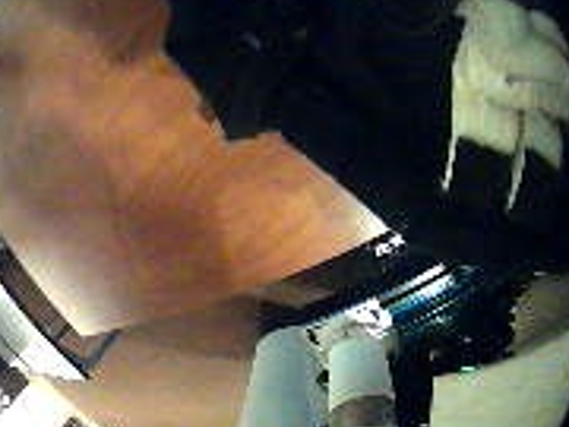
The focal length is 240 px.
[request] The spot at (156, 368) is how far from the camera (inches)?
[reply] 63.8 in
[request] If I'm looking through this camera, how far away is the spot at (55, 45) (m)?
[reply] 0.158 m
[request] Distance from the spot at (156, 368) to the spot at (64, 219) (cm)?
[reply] 207.2 cm
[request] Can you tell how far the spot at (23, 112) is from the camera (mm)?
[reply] 182 mm
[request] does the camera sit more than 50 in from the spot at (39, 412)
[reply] Yes
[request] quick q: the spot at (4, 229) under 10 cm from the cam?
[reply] No
